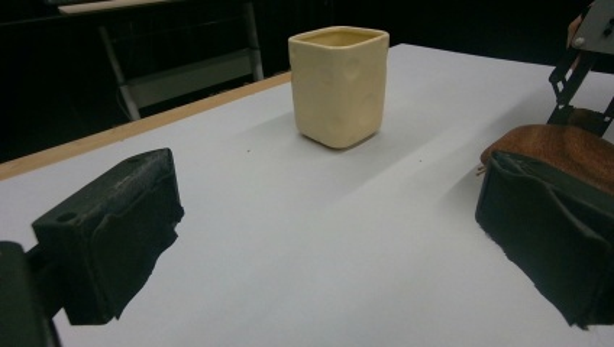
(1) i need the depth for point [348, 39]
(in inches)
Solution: 13.8
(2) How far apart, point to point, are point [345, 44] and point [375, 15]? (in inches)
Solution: 36.9
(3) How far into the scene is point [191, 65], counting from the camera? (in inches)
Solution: 67.8
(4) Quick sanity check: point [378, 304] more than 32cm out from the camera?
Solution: no
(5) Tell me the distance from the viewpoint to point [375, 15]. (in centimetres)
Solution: 115.7
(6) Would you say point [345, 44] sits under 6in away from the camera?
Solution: no
